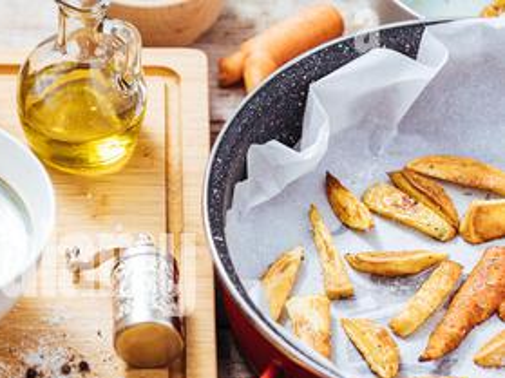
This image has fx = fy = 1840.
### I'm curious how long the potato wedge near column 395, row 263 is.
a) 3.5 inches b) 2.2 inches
b)

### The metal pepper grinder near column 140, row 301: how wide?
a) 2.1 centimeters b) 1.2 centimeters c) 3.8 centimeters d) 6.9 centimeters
c)

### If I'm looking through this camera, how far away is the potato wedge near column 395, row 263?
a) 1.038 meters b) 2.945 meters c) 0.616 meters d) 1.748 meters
a)

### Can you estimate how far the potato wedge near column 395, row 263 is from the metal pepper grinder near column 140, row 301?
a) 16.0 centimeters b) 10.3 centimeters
a)

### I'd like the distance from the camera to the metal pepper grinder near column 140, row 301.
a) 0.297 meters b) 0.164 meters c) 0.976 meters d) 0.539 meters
c)

